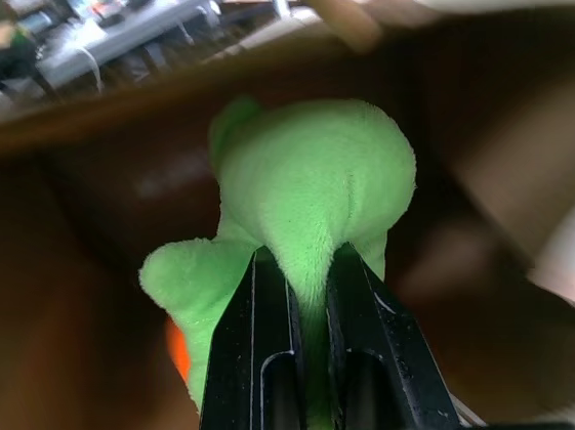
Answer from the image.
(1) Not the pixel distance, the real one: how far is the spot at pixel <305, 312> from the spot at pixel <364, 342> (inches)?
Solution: ~0.6 in.
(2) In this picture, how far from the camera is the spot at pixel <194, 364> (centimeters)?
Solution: ~9.9 cm.
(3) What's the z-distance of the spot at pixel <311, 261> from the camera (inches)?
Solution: ~3.1 in.
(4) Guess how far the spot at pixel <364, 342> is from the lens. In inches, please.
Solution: ~2.6 in.
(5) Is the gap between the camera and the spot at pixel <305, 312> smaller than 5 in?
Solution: Yes.
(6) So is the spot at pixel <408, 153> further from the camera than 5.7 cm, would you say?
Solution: Yes.
